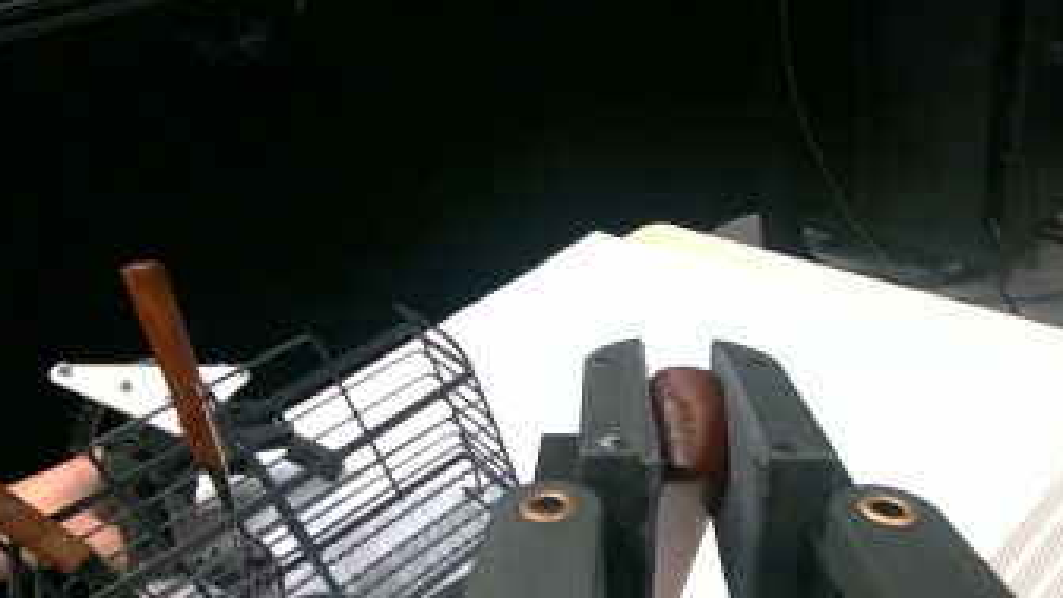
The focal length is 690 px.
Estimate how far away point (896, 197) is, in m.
1.615
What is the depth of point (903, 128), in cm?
151.9
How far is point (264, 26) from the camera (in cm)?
94.0
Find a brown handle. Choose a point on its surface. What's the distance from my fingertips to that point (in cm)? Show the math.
Where the fingertips would meet: pixel (660, 384), depth: about 11.2 cm
Brown handle: pixel (143, 273), depth: about 29.5 cm
Forward = object depth - fingertip depth = 29.5 - 11.2 = 18.3 cm
Right of the fingertips: about -20.8 cm
Down from the fingertips: about -3.7 cm
Distance = sqrt(forward^2 + right^2 + down^2) = sqrt(18.3^2 + (-20.8)^2 + (-3.7)^2) = 28.0 cm
